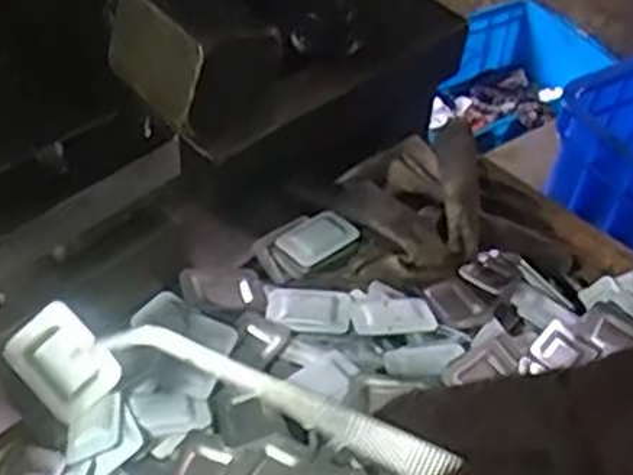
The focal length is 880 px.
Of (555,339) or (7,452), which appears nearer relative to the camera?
(7,452)

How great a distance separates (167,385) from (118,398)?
2.2 centimetres

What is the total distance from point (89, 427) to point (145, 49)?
0.21 m

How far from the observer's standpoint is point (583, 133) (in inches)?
26.30

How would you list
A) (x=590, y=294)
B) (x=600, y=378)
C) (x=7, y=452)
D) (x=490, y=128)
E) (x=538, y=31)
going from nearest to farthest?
(x=600, y=378), (x=7, y=452), (x=590, y=294), (x=490, y=128), (x=538, y=31)

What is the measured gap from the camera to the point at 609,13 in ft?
5.33

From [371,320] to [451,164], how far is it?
91mm

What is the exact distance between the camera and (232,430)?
37.1cm

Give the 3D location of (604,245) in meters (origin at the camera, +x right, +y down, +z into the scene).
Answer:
(0.161, 0.004, 0.489)

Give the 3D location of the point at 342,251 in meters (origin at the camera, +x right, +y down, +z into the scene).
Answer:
(0.013, 0.007, 0.450)

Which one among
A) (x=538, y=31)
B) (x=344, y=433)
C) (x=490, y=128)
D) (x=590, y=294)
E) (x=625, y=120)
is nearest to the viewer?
(x=344, y=433)

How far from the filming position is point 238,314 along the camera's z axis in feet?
1.37

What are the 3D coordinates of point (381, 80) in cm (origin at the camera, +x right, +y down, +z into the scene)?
(3.9, -9.3, 52.0)

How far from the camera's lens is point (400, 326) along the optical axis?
408mm

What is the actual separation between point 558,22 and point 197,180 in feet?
4.41

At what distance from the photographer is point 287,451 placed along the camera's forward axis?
1.184ft

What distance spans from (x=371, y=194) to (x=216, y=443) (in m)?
0.15

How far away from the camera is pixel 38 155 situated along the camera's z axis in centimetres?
33.6

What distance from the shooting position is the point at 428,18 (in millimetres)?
528

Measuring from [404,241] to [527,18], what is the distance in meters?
1.44

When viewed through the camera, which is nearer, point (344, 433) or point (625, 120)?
point (344, 433)

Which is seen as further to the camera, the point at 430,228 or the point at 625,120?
the point at 625,120

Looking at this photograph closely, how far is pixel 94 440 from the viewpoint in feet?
1.21
